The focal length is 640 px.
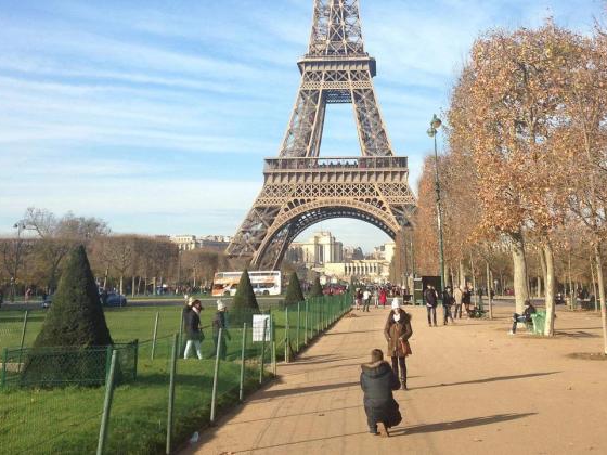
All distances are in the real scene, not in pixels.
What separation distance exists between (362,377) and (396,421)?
738 mm

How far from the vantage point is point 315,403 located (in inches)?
440

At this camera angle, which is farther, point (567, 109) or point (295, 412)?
point (567, 109)

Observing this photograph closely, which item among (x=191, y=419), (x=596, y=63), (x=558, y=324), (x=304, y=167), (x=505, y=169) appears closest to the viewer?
(x=191, y=419)

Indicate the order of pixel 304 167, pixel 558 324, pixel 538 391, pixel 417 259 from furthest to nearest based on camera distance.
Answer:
pixel 304 167, pixel 417 259, pixel 558 324, pixel 538 391

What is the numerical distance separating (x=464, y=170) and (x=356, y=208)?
44.8m

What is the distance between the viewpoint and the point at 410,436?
28.2 feet

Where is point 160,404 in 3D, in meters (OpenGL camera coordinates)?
(-2.29, -2.85, -10.44)

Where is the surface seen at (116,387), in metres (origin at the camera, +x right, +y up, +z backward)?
(-3.33, -2.85, -11.59)

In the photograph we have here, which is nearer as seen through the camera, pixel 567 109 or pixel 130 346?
pixel 130 346

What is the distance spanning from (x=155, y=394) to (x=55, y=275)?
7143 centimetres

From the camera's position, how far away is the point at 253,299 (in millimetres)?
30586

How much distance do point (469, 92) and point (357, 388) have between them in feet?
52.7

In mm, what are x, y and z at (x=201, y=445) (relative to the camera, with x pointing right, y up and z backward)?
(-1360, -2904, -8607)

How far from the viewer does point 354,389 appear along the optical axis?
41.4 feet

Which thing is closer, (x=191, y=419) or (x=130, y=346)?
(x=191, y=419)

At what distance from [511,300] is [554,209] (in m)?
59.7

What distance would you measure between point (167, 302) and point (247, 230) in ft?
45.2

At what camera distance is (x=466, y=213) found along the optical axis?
3392 centimetres

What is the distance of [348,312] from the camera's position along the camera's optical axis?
153 ft

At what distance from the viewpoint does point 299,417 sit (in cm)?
997

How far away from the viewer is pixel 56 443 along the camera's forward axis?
726 cm

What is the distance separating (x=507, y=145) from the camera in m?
21.1
